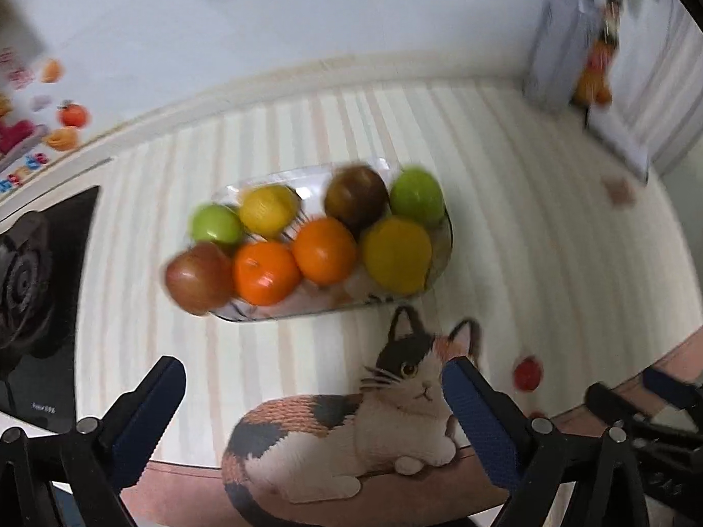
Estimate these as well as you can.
Operator: If the yellow fruit at (396, 250) rolls and bumps the orange at (265, 271), does the orange at (265, 271) get pushed right or left as the camera sees it?
Robot: left
Operator: If I exchange the positions of the orange at (265, 271) and the yellow fruit at (396, 250), which way does the orange at (265, 271) travel in this photo, right or left?
Robot: right
